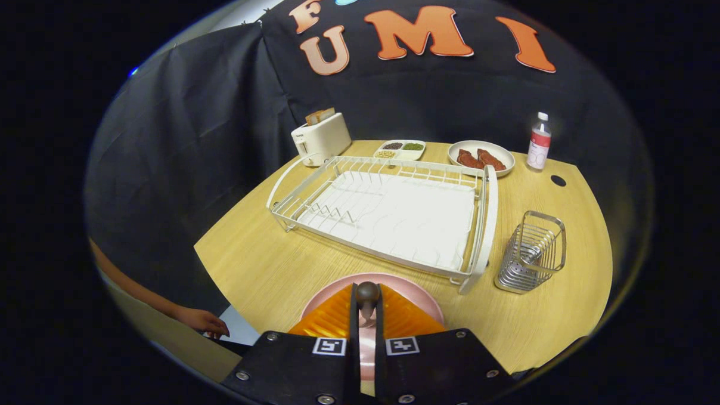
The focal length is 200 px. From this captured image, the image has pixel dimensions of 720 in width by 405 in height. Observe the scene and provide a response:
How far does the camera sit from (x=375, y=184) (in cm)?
47.3

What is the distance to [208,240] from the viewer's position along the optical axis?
486mm

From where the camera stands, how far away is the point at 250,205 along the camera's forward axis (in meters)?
0.587

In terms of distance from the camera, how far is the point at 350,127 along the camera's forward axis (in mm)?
874

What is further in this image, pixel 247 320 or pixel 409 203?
pixel 409 203

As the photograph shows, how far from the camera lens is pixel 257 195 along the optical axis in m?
0.624

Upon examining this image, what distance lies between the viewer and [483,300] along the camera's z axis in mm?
196

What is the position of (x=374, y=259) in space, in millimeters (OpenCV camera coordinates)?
(24, 108, 310)

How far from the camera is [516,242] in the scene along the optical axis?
18.1 centimetres

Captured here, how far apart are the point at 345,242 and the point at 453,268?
0.568ft

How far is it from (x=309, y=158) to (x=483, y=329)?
67.0 cm

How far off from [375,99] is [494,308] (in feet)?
2.721

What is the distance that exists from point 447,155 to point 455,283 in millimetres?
438

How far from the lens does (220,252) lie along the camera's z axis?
42.4 centimetres

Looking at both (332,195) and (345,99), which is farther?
(345,99)

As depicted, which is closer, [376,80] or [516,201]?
[516,201]

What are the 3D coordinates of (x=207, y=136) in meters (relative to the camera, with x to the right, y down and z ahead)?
(-0.768, -0.386, 0.702)

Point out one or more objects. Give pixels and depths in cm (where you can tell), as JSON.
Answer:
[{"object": "wooden table", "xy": [264, 265], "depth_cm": 35.6}, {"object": "pink plate", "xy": [335, 290]}, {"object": "small bottle", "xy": [538, 141]}, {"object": "metal wire basket", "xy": [532, 253]}, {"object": "white toaster", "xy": [320, 139], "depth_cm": 57.7}, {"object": "dark spoon", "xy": [368, 293]}]
